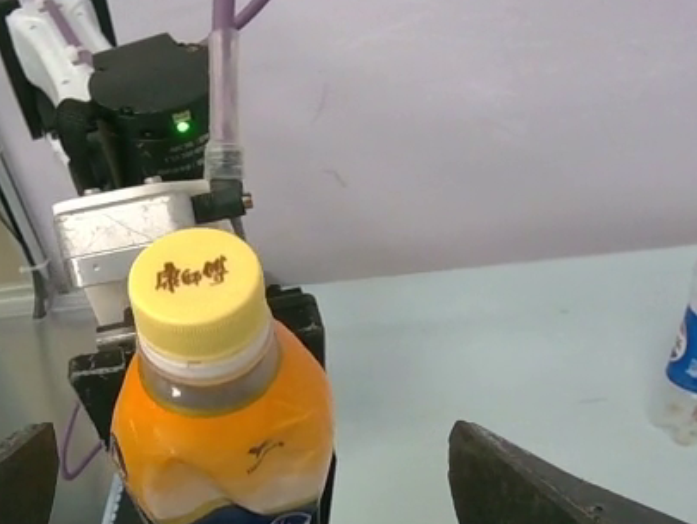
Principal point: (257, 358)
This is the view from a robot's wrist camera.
> Tell me the coordinates of the bottle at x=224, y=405 in the camera's frame of reference, where the axes are x right, y down, z forward, in millimetres.
(-8, 11, 158)
